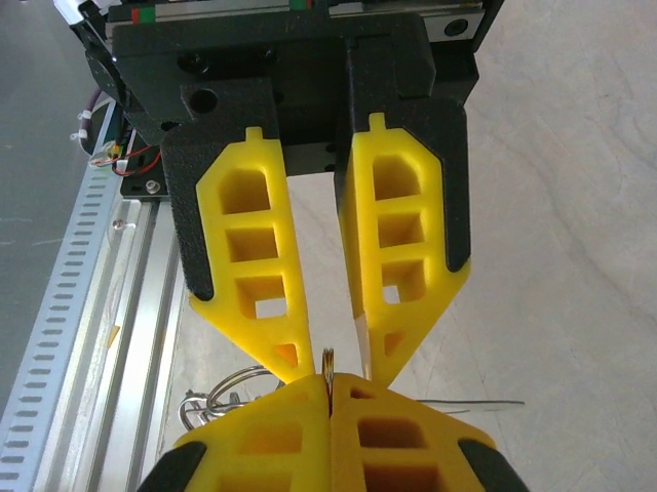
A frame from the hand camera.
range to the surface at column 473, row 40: 111 mm
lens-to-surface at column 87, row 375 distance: 332 mm
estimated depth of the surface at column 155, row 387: 327 mm
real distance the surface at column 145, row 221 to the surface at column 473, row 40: 361 mm
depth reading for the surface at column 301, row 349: 93 mm
